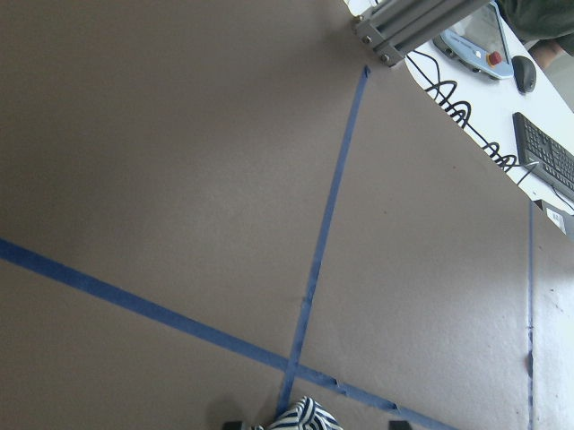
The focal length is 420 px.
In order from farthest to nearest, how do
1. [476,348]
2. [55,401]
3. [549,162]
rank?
[549,162] > [476,348] > [55,401]

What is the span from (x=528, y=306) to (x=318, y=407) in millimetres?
415

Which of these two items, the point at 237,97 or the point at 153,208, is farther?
the point at 237,97

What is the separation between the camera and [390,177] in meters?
0.464

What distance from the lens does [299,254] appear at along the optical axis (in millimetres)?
353

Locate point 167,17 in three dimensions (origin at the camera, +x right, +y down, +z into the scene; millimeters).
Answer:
(-96, -160, 332)

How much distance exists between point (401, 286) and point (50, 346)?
12.45 inches

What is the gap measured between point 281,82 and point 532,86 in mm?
912

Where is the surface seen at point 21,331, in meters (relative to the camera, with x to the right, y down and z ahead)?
(-0.143, 0.061, 0.224)

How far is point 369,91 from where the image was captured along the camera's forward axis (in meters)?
0.478

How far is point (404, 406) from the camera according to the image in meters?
0.389

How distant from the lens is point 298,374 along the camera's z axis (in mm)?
324

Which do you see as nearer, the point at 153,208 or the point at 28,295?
the point at 28,295

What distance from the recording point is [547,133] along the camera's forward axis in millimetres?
1060

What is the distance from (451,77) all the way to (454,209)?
1.279 feet

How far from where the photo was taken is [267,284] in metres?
0.326

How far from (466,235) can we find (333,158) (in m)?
0.236

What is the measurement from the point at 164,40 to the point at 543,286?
627mm

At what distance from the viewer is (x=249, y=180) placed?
13.44 inches

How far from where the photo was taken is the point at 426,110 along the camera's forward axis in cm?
54.8

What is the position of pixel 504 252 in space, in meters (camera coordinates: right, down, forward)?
(0.305, 0.049, 0.587)

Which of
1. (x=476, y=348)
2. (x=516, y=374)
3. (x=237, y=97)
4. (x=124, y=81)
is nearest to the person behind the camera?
(x=124, y=81)

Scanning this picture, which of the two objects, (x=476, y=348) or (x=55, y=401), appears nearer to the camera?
(x=55, y=401)
